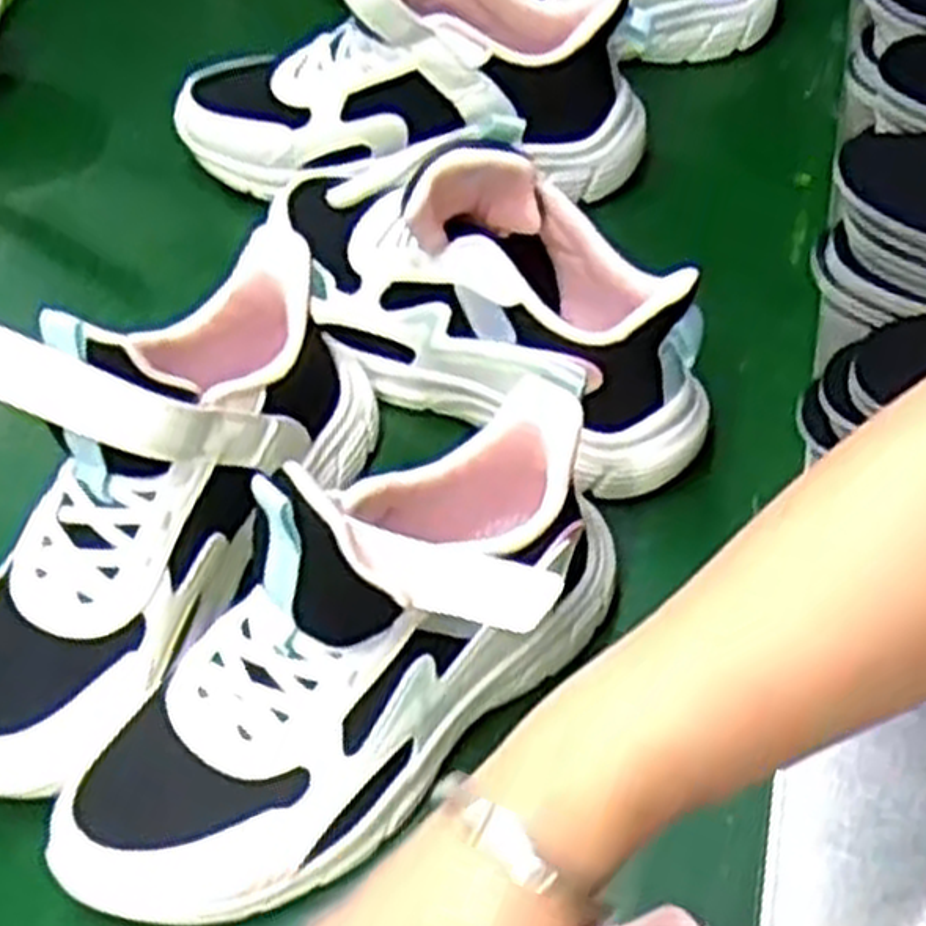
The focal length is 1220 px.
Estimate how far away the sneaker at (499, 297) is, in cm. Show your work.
Edges: (284, 198), (708, 396)
Real size across the view ≈ 21.5 cm
Apparent size = √((708 − 284)² + (396 − 198)²) = 468 px
Distance = focal length × real size ÷ apparent size = 1220 × 21.5 ÷ 468 = 56.0 cm
